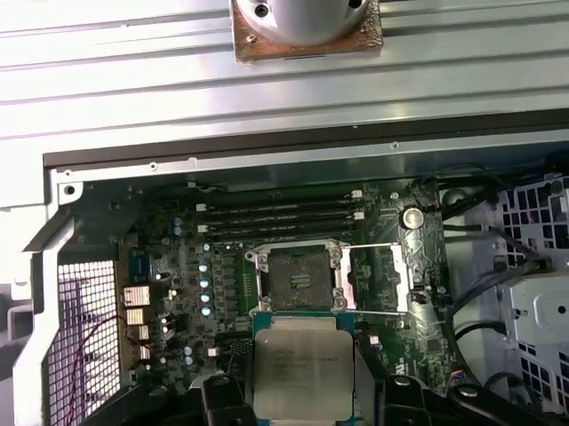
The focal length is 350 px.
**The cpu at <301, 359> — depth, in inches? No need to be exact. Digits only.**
6

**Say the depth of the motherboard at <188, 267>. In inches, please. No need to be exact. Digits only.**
14

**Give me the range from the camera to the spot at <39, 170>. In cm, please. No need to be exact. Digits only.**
20

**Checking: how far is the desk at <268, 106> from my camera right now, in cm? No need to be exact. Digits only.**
38

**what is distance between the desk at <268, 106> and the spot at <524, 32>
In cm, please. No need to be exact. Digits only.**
28

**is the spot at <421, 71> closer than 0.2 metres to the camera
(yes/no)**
No

